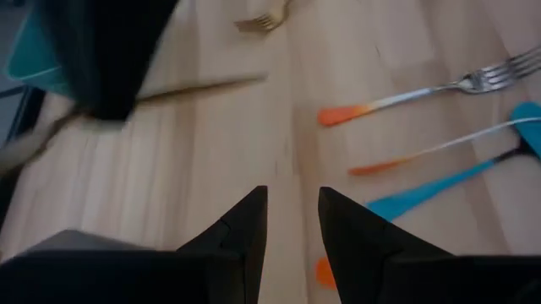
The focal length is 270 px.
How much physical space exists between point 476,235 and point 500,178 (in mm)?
46

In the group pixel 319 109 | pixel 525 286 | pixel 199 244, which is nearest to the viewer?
pixel 525 286

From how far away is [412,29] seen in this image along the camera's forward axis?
0.859ft

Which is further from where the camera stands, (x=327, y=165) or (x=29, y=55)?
(x=29, y=55)

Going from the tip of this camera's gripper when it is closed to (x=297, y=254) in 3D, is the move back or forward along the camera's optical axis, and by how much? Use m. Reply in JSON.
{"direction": "forward", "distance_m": 0.113}

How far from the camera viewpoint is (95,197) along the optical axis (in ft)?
1.025

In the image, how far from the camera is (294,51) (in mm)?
297

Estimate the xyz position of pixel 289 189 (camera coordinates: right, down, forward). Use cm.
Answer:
(1.5, 3.1, 24.4)

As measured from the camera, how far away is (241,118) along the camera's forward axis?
0.287 m

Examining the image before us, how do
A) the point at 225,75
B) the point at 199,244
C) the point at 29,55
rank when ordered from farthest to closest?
the point at 29,55
the point at 225,75
the point at 199,244

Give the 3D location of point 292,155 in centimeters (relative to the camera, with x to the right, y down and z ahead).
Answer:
(1.8, 0.1, 25.5)

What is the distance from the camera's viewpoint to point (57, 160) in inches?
13.99

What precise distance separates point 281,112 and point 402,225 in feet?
0.487

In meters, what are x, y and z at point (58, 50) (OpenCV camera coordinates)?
(-0.075, -0.037, 0.095)

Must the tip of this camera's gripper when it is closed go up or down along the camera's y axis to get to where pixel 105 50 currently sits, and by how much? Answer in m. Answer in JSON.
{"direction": "up", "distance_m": 0.054}

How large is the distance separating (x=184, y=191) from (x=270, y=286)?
126 mm

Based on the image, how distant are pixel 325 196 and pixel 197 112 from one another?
0.245 metres

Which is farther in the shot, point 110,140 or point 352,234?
point 110,140

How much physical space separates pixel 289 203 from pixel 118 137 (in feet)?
0.769

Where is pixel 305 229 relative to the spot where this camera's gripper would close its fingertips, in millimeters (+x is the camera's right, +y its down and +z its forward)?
(18, 43, 119)

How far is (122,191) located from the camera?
30.3 cm

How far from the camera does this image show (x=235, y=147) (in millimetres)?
277

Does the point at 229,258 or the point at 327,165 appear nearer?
the point at 229,258

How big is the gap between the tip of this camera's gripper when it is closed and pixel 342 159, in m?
0.140

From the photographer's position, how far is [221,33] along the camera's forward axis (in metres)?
0.343

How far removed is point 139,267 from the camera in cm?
3.4

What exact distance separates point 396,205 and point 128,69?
0.200 metres
